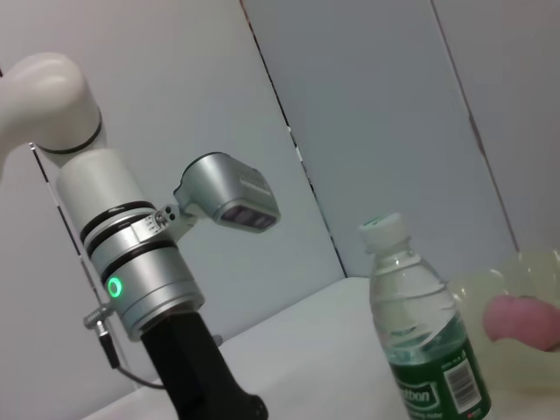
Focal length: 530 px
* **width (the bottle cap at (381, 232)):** 3 centimeters.
